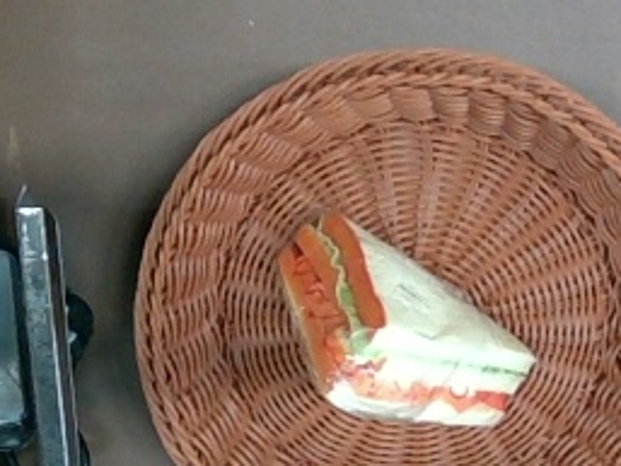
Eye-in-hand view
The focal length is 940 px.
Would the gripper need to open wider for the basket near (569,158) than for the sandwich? yes
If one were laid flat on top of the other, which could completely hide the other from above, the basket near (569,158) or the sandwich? the basket
